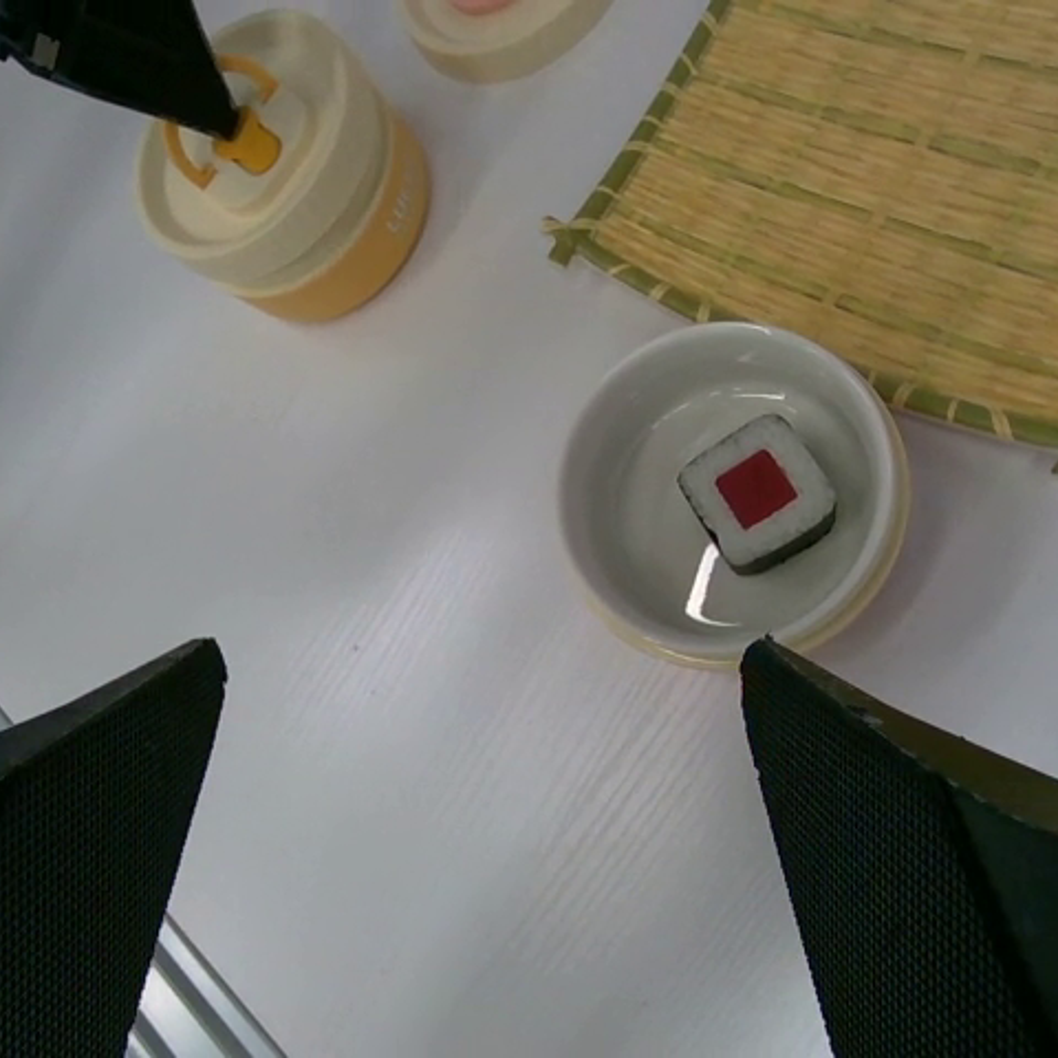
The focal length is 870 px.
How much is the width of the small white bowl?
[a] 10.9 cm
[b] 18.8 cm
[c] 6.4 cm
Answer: a
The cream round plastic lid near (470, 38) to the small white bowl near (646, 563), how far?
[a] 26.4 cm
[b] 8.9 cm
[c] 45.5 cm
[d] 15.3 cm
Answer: a
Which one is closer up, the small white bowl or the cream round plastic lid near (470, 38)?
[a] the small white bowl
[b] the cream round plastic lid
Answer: a
